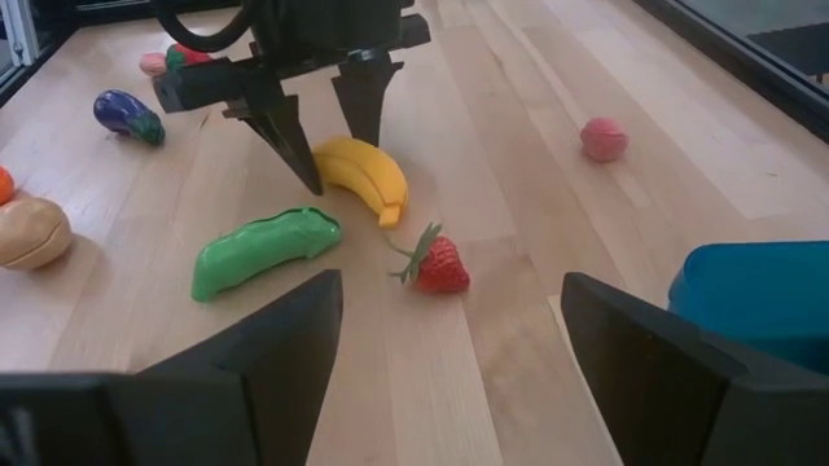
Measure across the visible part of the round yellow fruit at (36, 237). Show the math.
Real span ≈ 4.7 cm
Opposite edges: (36, 198), (36, 267)
Span in the image = 267 - 198 = 69 px
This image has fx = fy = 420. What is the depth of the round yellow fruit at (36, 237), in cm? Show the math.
Depth = focal length · real span / span in the image = 420 · 4.7 / 69 = 28.6 cm
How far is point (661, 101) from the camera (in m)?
0.363
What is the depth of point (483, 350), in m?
0.219
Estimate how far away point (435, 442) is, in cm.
18.9
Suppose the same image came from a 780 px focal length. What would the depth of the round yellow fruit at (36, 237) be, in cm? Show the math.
Depth = focal length · real span / span in the image = 780 · 4.7 / 69 = 53.1 cm
